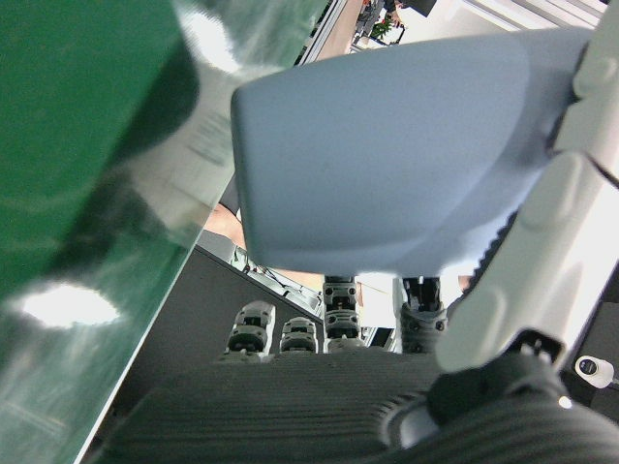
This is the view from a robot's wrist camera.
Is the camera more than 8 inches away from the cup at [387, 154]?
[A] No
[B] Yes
[A] No
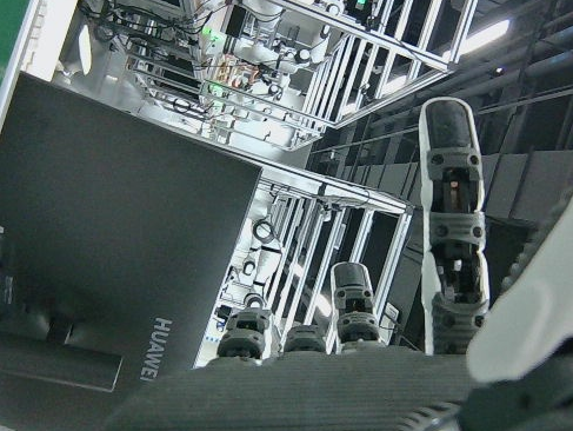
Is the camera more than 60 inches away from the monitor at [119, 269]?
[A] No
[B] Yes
[A] No
